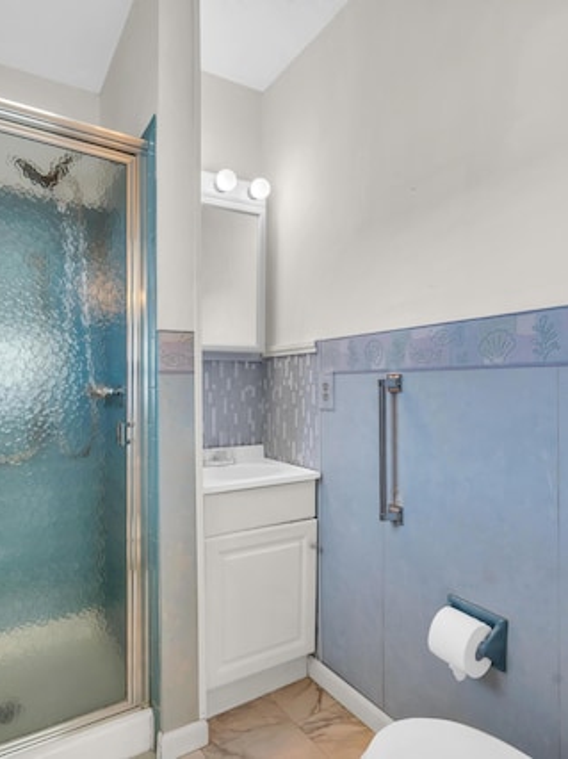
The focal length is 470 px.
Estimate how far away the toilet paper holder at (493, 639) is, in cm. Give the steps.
Edges: (449, 594), (505, 672)
Actual size ≈ 25.8 cm
Size in the image = sqrt((505 - 449)^2 + (672 - 594)^2) = 96 px
Distance from the camera = focal length * actual size / size in the image = 470 * 25.8 / 96 = 126.3 cm
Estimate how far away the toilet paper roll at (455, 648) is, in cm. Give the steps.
Edges: (456, 608), (456, 680)
Actual size ≈ 19.3 cm
Size in the image = 680 - 608 = 72 px
Distance from the camera = focal length * actual size / size in the image = 470 * 19.3 / 72 = 126.0 cm
